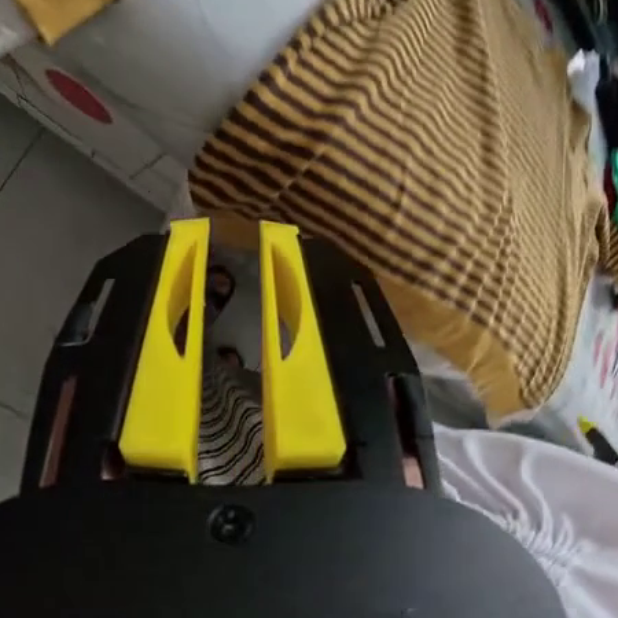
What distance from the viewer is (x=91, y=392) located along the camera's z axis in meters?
0.068

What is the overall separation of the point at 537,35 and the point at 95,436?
72.3 centimetres

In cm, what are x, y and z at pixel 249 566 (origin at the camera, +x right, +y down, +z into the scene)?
(-0.7, 3.7, 4.9)

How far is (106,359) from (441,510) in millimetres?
69

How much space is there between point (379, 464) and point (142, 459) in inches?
1.66

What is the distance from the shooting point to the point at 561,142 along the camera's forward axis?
45.0 cm

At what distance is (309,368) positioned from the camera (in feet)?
0.268

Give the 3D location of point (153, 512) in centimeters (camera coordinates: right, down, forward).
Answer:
(-2.1, 3.1, 5.1)

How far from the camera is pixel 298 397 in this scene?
77 mm

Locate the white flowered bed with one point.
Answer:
(223,8)

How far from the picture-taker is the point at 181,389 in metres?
0.074

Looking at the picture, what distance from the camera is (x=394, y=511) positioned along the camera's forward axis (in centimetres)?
5.7

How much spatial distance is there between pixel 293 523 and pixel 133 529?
2.3 centimetres

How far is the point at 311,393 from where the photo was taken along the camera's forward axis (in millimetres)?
78

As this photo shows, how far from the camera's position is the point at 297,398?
76 millimetres
